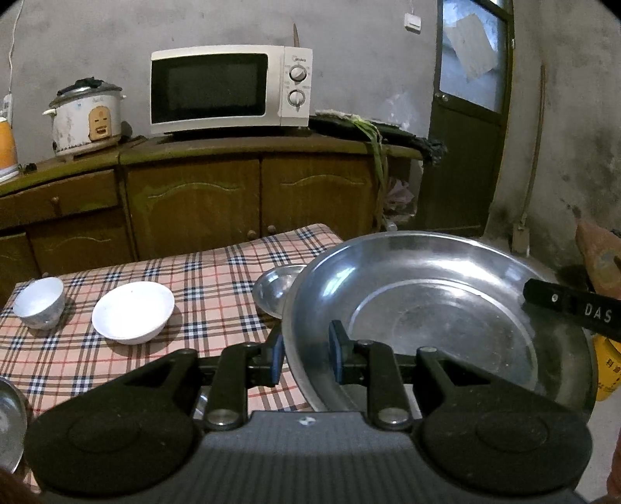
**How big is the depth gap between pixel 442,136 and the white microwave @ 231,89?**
approx. 78.3 cm

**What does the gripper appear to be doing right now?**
Handling a large metal basin

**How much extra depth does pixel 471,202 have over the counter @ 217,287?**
approx. 127.6 cm

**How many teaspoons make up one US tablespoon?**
Three teaspoons

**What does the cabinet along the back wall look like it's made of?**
Brown wood

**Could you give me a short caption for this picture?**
A gripper holds a big shiny basin above a plaid-covered table in a plain grey-walled kitchen.

